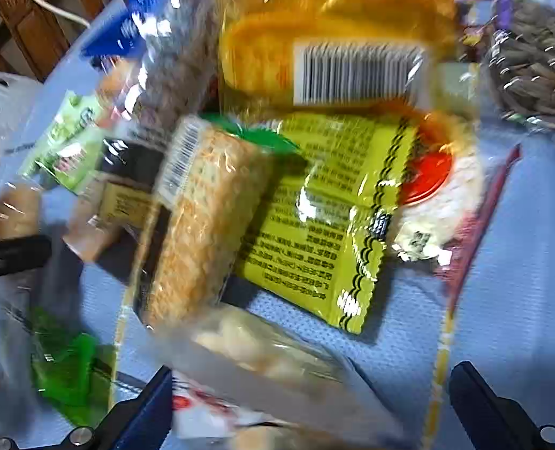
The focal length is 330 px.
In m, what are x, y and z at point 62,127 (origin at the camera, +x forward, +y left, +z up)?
(0.220, 0.178, 0.085)

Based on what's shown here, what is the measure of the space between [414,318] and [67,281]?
7.88 inches

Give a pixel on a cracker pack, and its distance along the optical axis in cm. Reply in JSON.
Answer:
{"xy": [205, 225], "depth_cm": 10.4}

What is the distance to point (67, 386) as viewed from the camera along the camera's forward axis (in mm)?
137

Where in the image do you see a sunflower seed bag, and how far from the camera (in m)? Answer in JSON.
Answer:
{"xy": [537, 53], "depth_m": 0.104}

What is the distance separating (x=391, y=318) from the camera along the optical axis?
0.113 m

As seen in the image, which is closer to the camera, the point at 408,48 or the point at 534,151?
the point at 408,48

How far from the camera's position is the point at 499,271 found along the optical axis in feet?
0.344

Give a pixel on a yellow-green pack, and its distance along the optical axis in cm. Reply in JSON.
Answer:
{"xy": [328, 208], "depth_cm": 10.8}

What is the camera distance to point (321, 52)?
0.322ft

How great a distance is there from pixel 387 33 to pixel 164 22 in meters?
0.093

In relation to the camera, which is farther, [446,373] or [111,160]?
[111,160]

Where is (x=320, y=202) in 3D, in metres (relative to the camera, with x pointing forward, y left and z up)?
(0.109, -0.014, 0.007)

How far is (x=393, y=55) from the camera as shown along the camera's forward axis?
9.5cm

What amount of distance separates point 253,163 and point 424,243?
0.206ft

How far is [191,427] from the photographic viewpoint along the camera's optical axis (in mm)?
119

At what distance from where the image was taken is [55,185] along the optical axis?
225 millimetres

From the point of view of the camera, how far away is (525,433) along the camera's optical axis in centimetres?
5.0

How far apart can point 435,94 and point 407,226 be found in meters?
0.054
